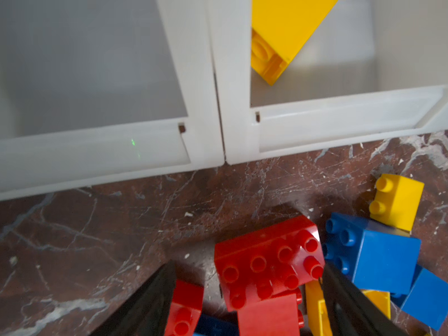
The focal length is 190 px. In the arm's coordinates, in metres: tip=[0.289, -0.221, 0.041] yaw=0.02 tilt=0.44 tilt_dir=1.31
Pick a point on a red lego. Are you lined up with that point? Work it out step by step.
Red lego: at (270, 260)
Going straight down, the gripper lands at: (242, 260)
Error right in the picture ≈ 0.016 m
Error up in the picture ≈ -0.002 m
Picture right, in the arm's axes = (cos(yaw), sin(yaw)) = (cos(0.02), sin(0.02)) = (1.000, 0.020)
Picture up, in the arm's axes = (-sin(yaw), cos(yaw)) = (-0.020, 1.000)
Move = error right × picture right + error up × picture up = 0.016 × (1.000, 0.020) + (-0.002) × (-0.020, 1.000) = (0.016, -0.002) m
New position = tip + move = (0.289, -0.221) + (0.016, -0.002) = (0.305, -0.223) m
Length of the move = √(0.016² + (-0.002)²) = 0.016 m
Lined up (within 0.02 m)? 0.016 < 0.02, so yes
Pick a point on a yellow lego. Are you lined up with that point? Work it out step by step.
Yellow lego: at (395, 204)
Going straight down, the gripper lands at: (242, 260)
Error right in the picture ≈ 0.102 m
Error up in the picture ≈ 0.026 m
Picture right, in the arm's axes = (cos(yaw), sin(yaw)) = (cos(0.02), sin(0.02)) = (1.000, 0.020)
Picture up, in the arm's axes = (-sin(yaw), cos(yaw)) = (-0.020, 1.000)
Move = error right × picture right + error up × picture up = 0.102 × (1.000, 0.020) + 0.026 × (-0.020, 1.000) = (0.101, 0.028) m
New position = tip + move = (0.289, -0.221) + (0.101, 0.028) = (0.390, -0.193) m
Length of the move = √(0.101² + 0.028²) = 0.105 m
Lined up (within 0.02 m)? 0.105 ≥ 0.02, so no
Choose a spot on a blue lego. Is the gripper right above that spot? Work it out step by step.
Blue lego: at (428, 301)
Going straight down, the gripper lands at: (242, 260)
Error right in the picture ≈ 0.133 m
Error up in the picture ≈ -0.041 m
Picture right, in the arm's axes = (cos(yaw), sin(yaw)) = (cos(0.02), sin(0.02)) = (1.000, 0.020)
Picture up, in the arm's axes = (-sin(yaw), cos(yaw)) = (-0.020, 1.000)
Move = error right × picture right + error up × picture up = 0.133 × (1.000, 0.020) + (-0.041) × (-0.020, 1.000) = (0.134, -0.038) m
New position = tip + move = (0.289, -0.221) + (0.134, -0.038) = (0.423, -0.259) m
Length of the move = √(0.134² + (-0.038)²) = 0.139 m
Lined up (within 0.02 m)? 0.139 ≥ 0.02, so no
